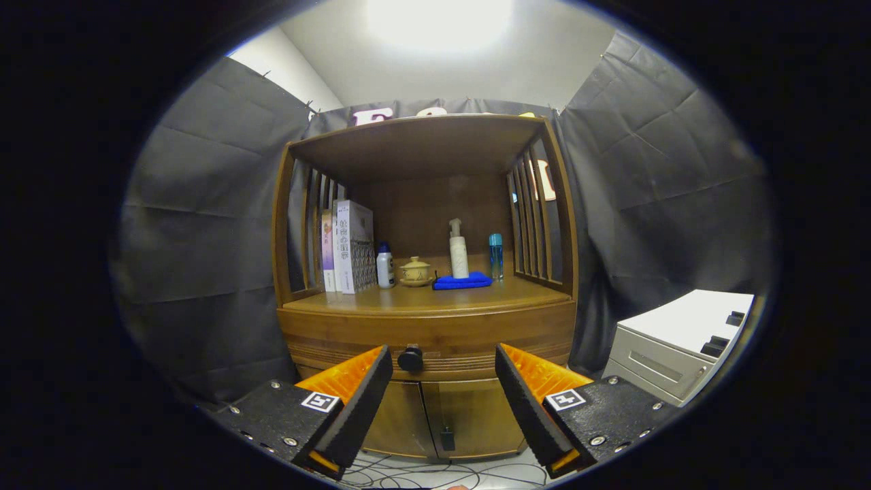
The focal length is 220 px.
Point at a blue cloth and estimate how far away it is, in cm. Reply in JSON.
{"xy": [476, 281], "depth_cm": 51.0}
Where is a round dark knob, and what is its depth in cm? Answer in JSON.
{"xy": [409, 359], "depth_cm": 29.8}
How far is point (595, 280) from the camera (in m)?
0.990
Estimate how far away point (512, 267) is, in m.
0.669
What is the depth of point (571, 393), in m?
0.062
